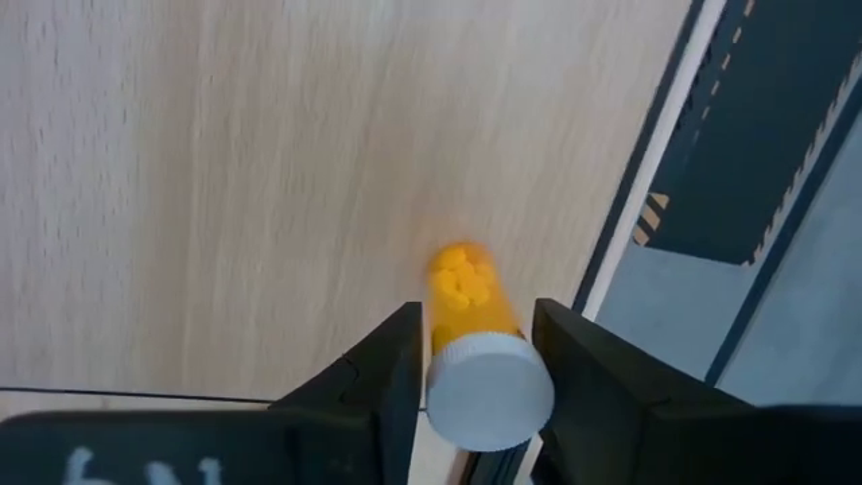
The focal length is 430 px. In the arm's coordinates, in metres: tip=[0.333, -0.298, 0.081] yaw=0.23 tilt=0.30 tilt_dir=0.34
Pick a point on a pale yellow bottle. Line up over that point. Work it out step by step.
Pale yellow bottle: pixel (489, 392)
Going straight down, the gripper lands at: (477, 318)
Error right in the image ~ -0.009 m (as if seen from straight overhead; perspective puts the point's pixel right of the landing spot)
Error up in the image ~ 0.000 m
Image right, in the arm's axes = (cos(yaw), sin(yaw)) = (cos(0.23), sin(0.23)) = (0.974, 0.228)
Image up, in the arm's axes = (-sin(yaw), cos(yaw)) = (-0.228, 0.974)
Move = error right * image right + error up * image up = -0.009 * (0.974, 0.228) + 0.000 * (-0.228, 0.974) = (-0.009, -0.002) m
Goal = tip + move = (0.333, -0.298) + (-0.009, -0.002) = (0.324, -0.300) m
Length of the move = sqrt((-0.009)**2 + (-0.002)**2) = 0.009 m
Lined up already (within 0.02 m)? 0.009 < 0.02, so yes
